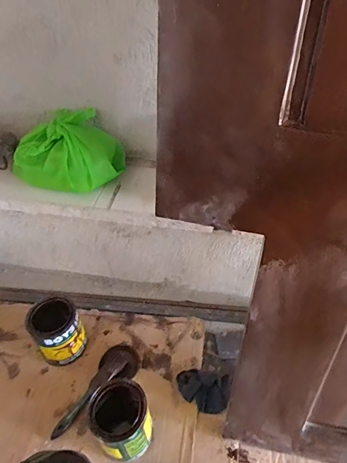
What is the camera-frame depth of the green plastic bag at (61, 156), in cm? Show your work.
Edges: (12, 155), (125, 154)
Physical size across the line of sight ≈ 25.6 cm
Size in the image = √((125 - 12)² + (155 - 154)²) = 113 px
Focal length ≈ 360 px
Depth = focal length · physical size / size in the image = 360 · 25.6 / 113 = 81.6 cm
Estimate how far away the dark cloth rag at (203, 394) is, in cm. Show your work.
Edges: (176, 384), (230, 384)
Physical size across the line of sight ≈ 11.5 cm
Size in the image = 230 - 176 = 54 px
Depth = focal length · physical size / size in the image = 360 · 11.5 / 54 = 76.7 cm
